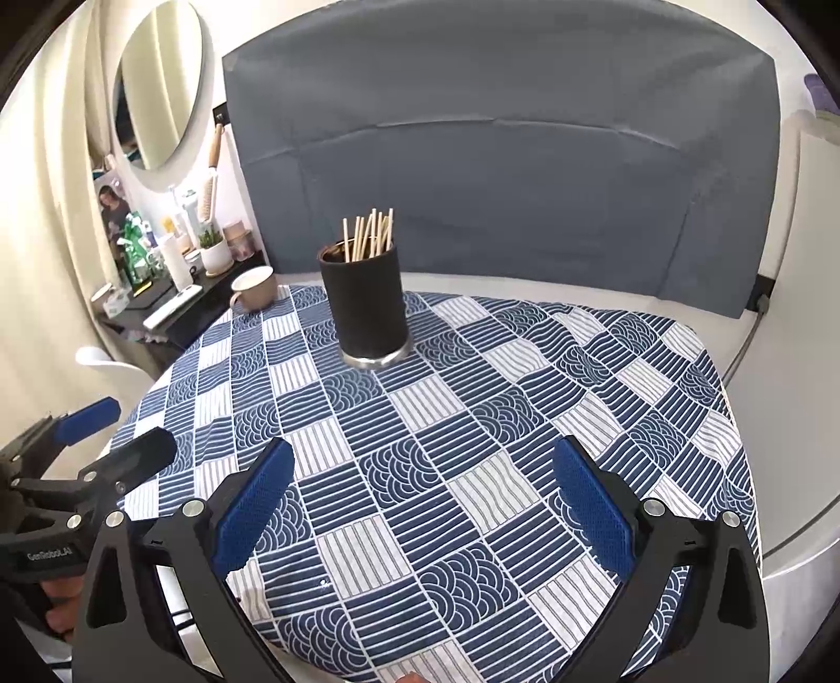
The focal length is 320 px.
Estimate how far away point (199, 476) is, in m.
0.334
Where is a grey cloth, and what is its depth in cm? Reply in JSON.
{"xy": [593, 143], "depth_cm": 39.5}
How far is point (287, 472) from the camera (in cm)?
10.7
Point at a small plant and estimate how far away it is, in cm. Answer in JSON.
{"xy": [208, 238], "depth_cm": 63.9}
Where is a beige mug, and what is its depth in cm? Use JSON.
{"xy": [255, 288], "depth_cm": 59.7}
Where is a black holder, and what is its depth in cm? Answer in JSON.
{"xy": [363, 290], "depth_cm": 39.7}
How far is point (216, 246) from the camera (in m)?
0.643
